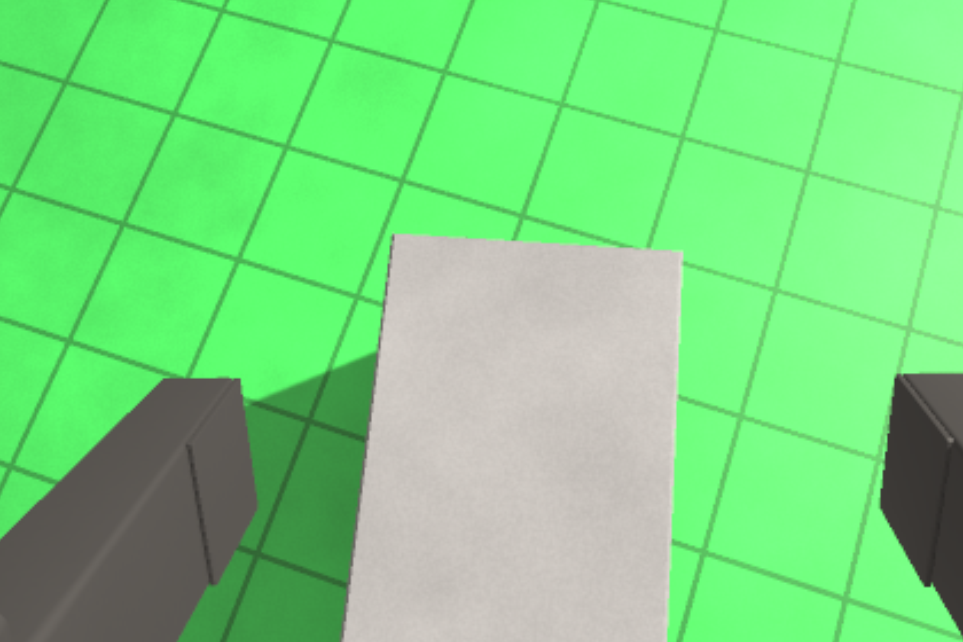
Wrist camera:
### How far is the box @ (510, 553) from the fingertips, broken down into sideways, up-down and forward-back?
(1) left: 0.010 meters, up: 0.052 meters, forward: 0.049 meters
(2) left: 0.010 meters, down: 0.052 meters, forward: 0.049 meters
(2) left: 0.010 meters, down: 0.052 meters, forward: 0.049 meters

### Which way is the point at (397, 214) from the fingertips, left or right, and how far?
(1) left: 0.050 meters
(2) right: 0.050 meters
(1) left: 0.050 meters

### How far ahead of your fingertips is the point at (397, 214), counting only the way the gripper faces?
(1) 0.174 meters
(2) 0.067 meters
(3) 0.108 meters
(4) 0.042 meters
(1) 0.174 meters

